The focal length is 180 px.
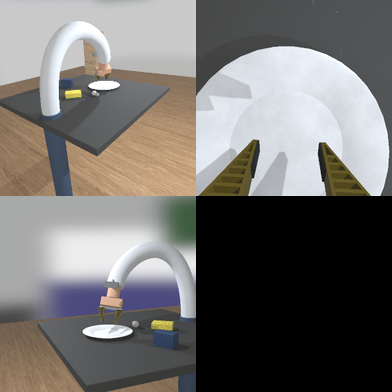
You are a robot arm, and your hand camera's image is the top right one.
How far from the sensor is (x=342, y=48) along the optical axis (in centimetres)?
21.2

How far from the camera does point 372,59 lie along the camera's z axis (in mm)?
218

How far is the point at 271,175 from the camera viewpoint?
194 millimetres

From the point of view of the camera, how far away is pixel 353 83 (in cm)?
19.8

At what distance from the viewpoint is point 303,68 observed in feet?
0.633

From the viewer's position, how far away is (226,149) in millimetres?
187

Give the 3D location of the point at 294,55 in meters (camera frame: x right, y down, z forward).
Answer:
(0.000, -0.045, 0.189)

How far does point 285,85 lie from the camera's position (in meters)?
0.196

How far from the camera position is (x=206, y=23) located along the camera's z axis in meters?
0.190

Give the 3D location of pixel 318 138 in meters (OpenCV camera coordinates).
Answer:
(0.026, 0.043, 0.202)

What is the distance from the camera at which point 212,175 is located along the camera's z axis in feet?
0.587
